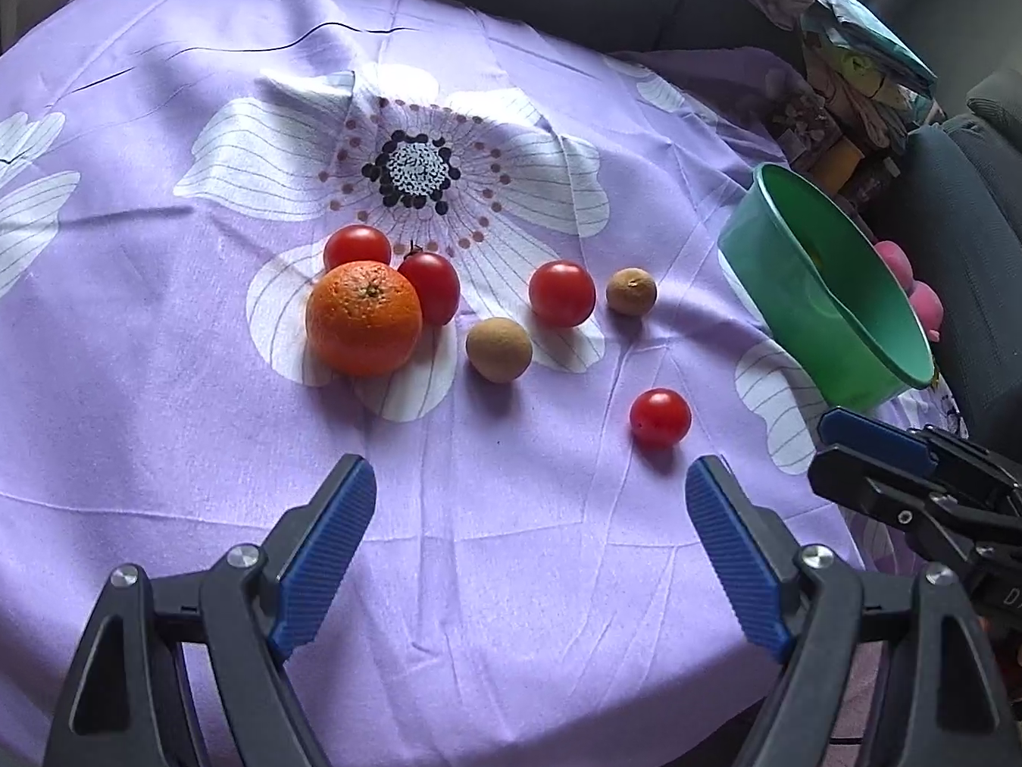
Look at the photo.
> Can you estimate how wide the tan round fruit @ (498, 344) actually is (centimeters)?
2.6 centimeters
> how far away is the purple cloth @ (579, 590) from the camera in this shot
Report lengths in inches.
5.4 inches
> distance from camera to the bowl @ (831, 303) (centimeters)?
21.4 centimeters
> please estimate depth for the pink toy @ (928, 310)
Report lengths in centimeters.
51.3 centimeters
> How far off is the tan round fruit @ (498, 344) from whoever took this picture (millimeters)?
180 millimeters
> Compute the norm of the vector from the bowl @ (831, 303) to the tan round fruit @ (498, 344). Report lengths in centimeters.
17.7 centimeters
